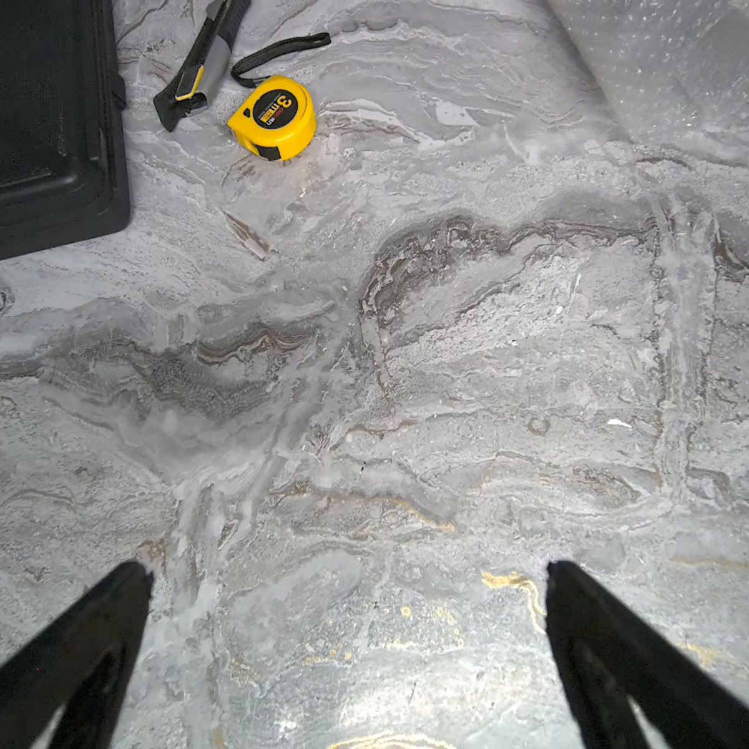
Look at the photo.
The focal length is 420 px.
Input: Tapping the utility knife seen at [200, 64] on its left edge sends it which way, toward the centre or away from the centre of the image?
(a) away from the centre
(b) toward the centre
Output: b
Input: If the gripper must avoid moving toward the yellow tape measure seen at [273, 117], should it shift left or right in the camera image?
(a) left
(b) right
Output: b
